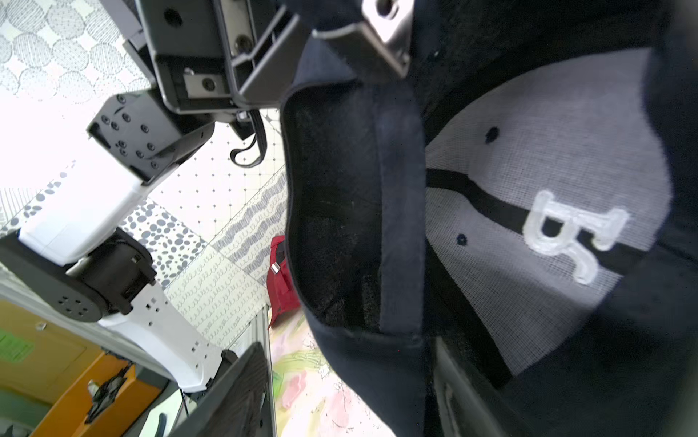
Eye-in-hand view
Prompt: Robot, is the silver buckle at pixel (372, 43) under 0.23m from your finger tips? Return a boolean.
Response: true

